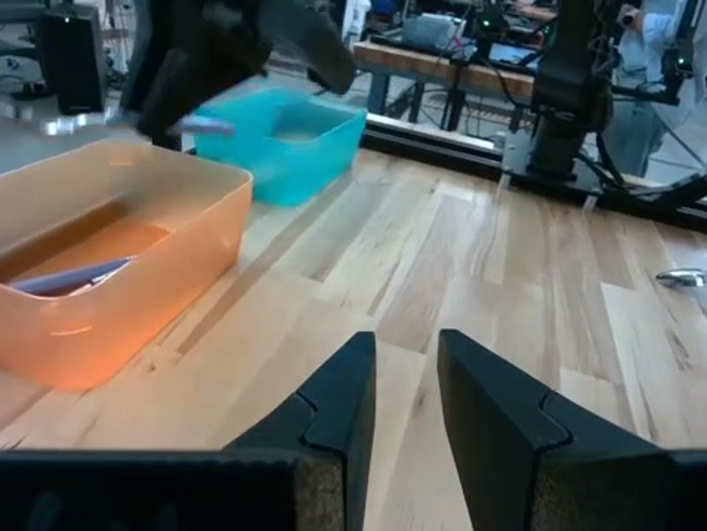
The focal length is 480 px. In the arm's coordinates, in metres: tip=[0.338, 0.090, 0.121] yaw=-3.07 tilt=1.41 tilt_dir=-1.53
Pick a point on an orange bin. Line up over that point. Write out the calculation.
Orange bin: pixel (123, 198)
Spot straight below the gripper: below the picture
Gap right in the picture ≈ -0.195 m
Gap up in the picture ≈ 0.279 m
Picture right, in the arm's axes = (cos(yaw), sin(yaw)) = (cos(-3.07), sin(-3.07)) = (-0.997, -0.072)
Picture up, in the arm's axes = (-sin(yaw), cos(yaw)) = (0.072, -0.997)
Move = gap right × picture right + gap up × picture up = -0.195 × (-0.997, -0.072) + 0.279 × (0.072, -0.997) = (0.215, -0.264) m
Target = tip + move = (0.338, 0.090) + (0.215, -0.264) = (0.553, -0.174) m
Length of the move = √(0.215² + (-0.264)²) = 0.340 m
Lined up already (within 0.02 m)? 0.340 ≥ 0.02, so no
